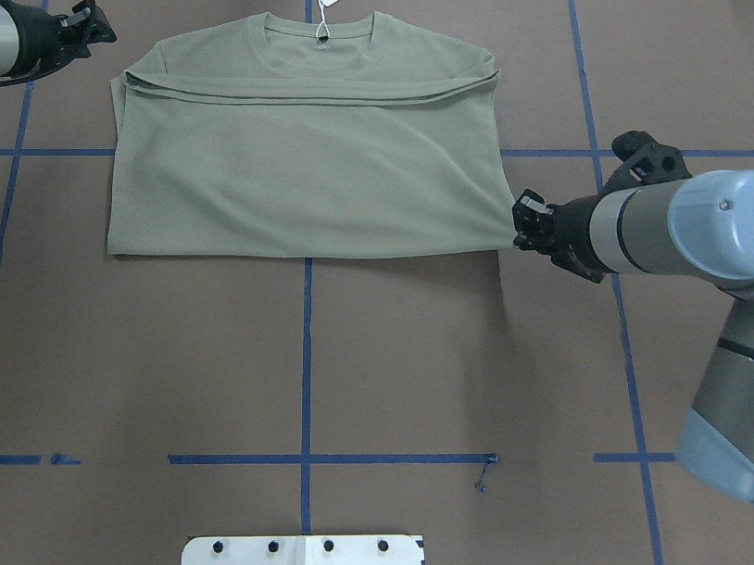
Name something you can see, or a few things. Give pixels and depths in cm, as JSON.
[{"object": "white metal mounting plate", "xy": [357, 549], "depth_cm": 70.9}]
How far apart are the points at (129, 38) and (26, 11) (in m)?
0.325
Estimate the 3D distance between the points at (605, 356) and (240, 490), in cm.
46.9
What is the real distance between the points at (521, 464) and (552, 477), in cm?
3.8
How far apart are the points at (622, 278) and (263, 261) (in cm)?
46.4
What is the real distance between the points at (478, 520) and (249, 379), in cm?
30.9
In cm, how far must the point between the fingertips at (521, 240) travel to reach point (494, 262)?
7.9
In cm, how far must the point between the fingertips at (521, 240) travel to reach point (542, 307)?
10.7
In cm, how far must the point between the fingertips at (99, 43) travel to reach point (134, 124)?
11.6
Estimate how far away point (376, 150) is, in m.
0.875
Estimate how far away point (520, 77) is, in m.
0.942
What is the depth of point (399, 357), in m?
0.799
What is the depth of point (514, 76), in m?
0.942
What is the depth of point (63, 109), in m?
0.922
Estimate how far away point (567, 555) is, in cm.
72.4
